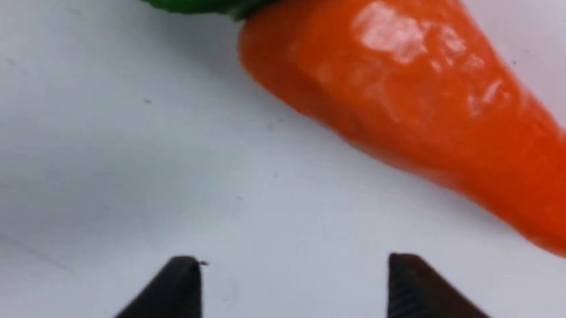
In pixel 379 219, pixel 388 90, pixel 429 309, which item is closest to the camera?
pixel 429 309

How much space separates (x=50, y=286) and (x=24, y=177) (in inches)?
1.44

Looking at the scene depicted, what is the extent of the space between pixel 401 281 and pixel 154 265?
93mm

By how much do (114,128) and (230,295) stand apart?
6.4cm

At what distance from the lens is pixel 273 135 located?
0.16 meters

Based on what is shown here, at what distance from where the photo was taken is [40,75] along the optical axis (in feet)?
0.47

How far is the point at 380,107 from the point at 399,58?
0.01 m

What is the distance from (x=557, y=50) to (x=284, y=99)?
8.0 cm

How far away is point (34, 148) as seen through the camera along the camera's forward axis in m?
0.15

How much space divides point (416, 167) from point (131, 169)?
0.07m

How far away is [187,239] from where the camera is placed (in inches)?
6.77

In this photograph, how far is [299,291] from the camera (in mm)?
186

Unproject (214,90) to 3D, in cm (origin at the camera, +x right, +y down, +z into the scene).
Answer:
(-1.7, -1.7, 15.1)

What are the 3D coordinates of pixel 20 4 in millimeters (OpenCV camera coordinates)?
(-59, -35, 136)

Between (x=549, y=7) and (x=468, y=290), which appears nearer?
(x=549, y=7)

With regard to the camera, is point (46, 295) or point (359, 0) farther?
point (46, 295)

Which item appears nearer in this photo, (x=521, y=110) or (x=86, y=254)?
(x=521, y=110)

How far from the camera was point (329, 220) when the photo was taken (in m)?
0.17

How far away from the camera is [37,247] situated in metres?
0.17

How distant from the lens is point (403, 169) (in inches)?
5.32

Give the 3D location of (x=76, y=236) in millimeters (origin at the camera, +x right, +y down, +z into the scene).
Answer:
(-57, 21, 167)

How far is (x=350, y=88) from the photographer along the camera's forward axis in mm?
112

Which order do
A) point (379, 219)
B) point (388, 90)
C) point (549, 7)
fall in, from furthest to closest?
point (379, 219) → point (549, 7) → point (388, 90)
